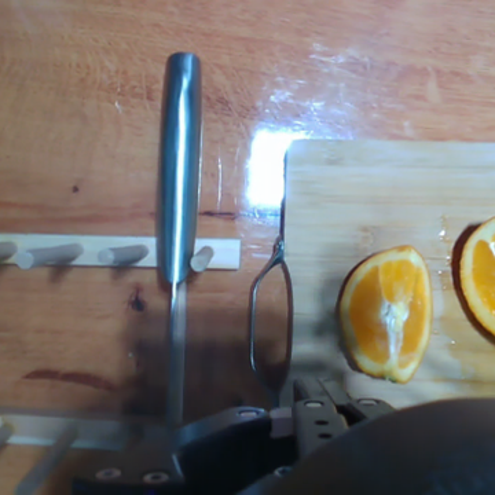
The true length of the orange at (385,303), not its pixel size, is 73 mm.
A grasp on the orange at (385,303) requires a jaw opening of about 52 mm.
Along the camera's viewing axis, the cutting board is 391 mm out.
